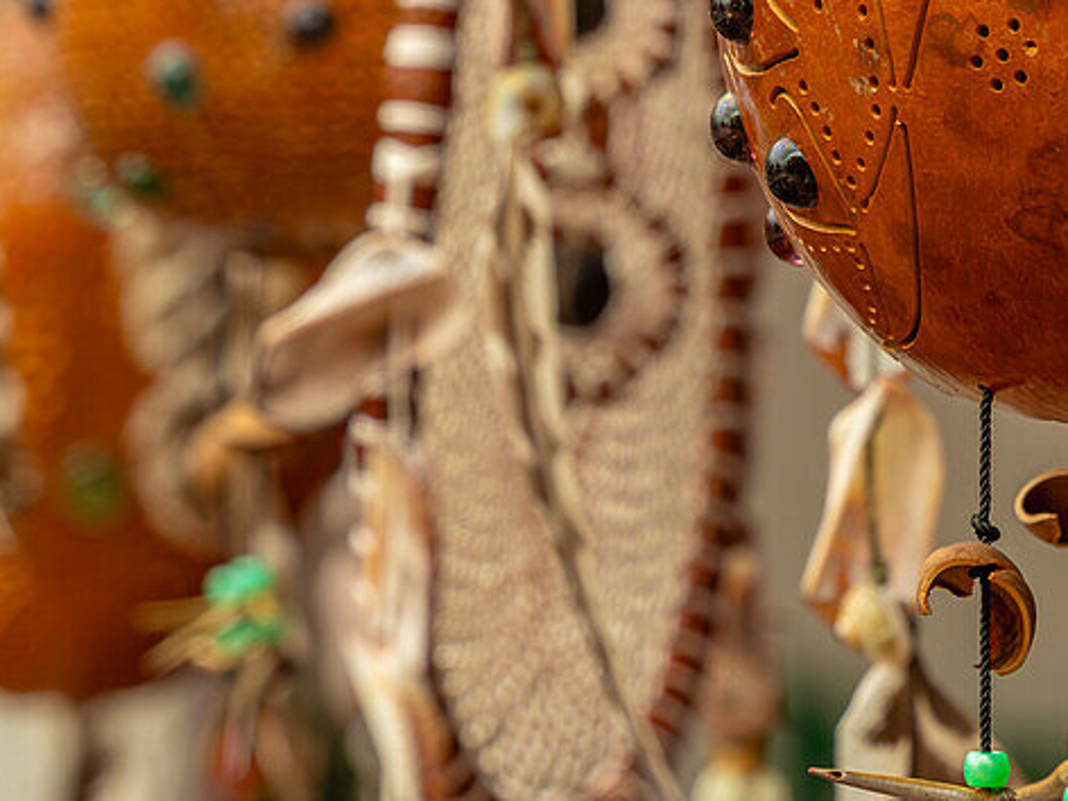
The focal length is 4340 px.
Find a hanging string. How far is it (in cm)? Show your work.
Position in the image: (985, 573)
Edges: (985, 388), (985, 747)
Apparent size = 747 - 388 = 359 px
True size ≈ 6.0 cm
Depth = focal length × true size / apparent size = 4340 × 6.0 / 359 = 72.5 cm
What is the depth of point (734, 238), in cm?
98.5
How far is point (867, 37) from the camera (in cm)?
66.3
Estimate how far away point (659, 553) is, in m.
0.971
